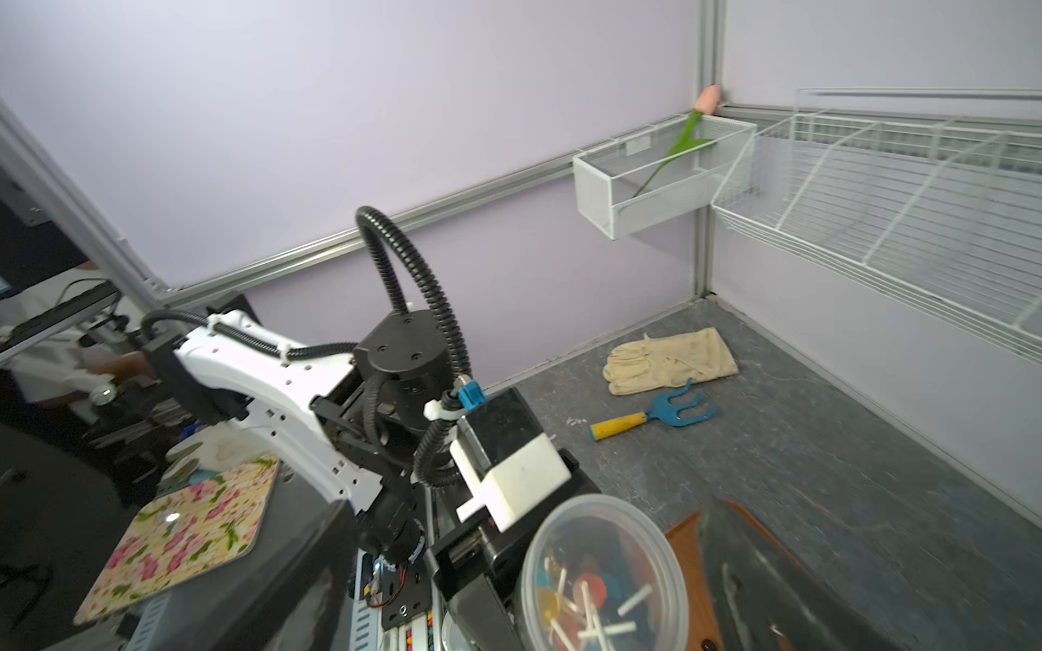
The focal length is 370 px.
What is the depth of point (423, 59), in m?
0.555
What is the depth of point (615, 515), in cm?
13.7
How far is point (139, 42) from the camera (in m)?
0.458
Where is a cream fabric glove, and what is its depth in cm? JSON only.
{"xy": [646, 364], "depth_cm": 74.9}
